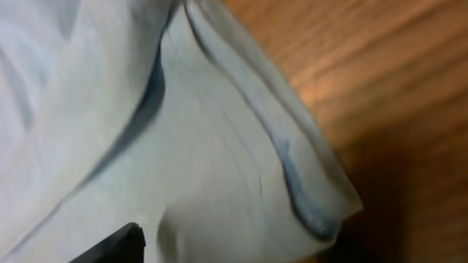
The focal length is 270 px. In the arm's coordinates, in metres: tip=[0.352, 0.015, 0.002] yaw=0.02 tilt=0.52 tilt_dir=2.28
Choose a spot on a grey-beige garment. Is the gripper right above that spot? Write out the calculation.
Grey-beige garment: at (224, 177)
Where the gripper would land: (238, 229)
Offset right in the image ~ -0.007 m
Offset up in the image ~ 0.019 m
Image right, in the arm's axes = (cos(yaw), sin(yaw)) = (cos(0.02), sin(0.02)) = (1.000, 0.020)
Image up, in the arm's axes = (-sin(yaw), cos(yaw)) = (-0.020, 1.000)
Move = offset right * image right + offset up * image up = -0.007 * (1.000, 0.020) + 0.019 * (-0.020, 1.000) = (-0.007, 0.019) m
Goal = tip + move = (0.352, 0.015) + (-0.007, 0.019) = (0.345, 0.034) m
Distance to move = sqrt((-0.007)**2 + 0.019**2) = 0.02025 m
Lined up (within 0.02 m)? 0.02025 >= 0.02, so no
